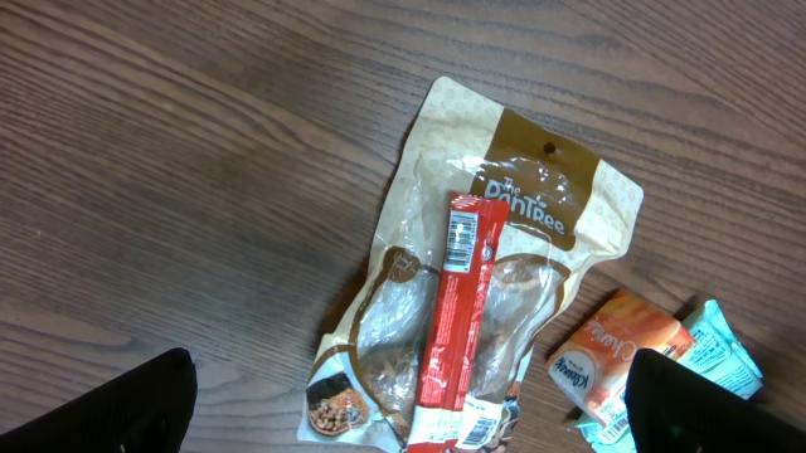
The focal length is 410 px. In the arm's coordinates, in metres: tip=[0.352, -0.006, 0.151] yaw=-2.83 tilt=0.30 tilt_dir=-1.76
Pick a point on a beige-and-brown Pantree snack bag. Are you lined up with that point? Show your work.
Beige-and-brown Pantree snack bag: pixel (480, 152)
Going straight down, the gripper lands at: (365, 232)
Gap right in the image ≈ 0.064 m
Gap up in the image ≈ 0.049 m
Image right, in the arm's axes = (cos(yaw), sin(yaw)) = (cos(-2.83), sin(-2.83)) = (-0.952, -0.307)
Image up, in the arm's axes = (-sin(yaw), cos(yaw)) = (0.307, -0.952)
Move = gap right · image right + gap up · image up = 0.064 · (-0.952, -0.307) + 0.049 · (0.307, -0.952) = (-0.046, -0.066) m
New position = tip + move = (0.352, -0.006) + (-0.046, -0.066) = (0.306, -0.072) m
Distance to move = √((-0.046)² + (-0.066)²) = 0.080 m
Lined up (within 0.02 m)? 0.080 ≥ 0.02, so no
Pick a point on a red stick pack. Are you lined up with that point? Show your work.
Red stick pack: pixel (476, 213)
Going straight down, the gripper lands at: (365, 232)
Gap right in the image ≈ 0.058 m
Gap up in the image ≈ 0.016 m
Image right, in the arm's axes = (cos(yaw), sin(yaw)) = (cos(-2.83), sin(-2.83)) = (-0.952, -0.307)
Image up, in the arm's axes = (-sin(yaw), cos(yaw)) = (0.307, -0.952)
Move = gap right · image right + gap up · image up = 0.058 · (-0.952, -0.307) + 0.016 · (0.307, -0.952) = (-0.050, -0.033) m
New position = tip + move = (0.352, -0.006) + (-0.050, -0.033) = (0.302, -0.039) m
Distance to move = √((-0.050)² + (-0.033)²) = 0.060 m
Lined up (within 0.02 m)? 0.060 ≥ 0.02, so no
